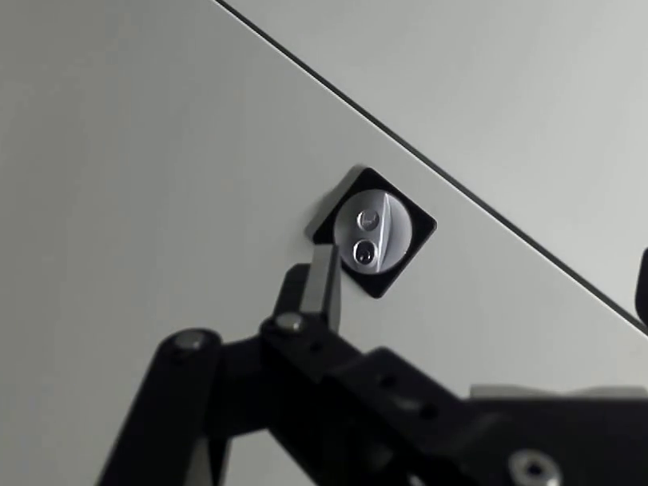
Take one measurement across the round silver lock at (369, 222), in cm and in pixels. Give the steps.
Physical span ≈ 7.8 cm
Edge pixels: (358, 193), (388, 269)
Span in pixels = √((388 - 358)² + (269 - 193)²) = 82 px
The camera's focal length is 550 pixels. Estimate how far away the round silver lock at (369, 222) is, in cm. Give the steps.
Depth = focal length × physical span / span in pixels = 550 × 7.8 / 82 = 52.3 cm
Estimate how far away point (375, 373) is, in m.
0.09
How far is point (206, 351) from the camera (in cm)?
10.7
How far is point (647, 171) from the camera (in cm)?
45.6
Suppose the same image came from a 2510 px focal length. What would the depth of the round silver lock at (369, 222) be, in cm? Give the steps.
Depth = focal length × physical span / span in pixels = 2510 × 7.8 / 82 = 238.8 cm
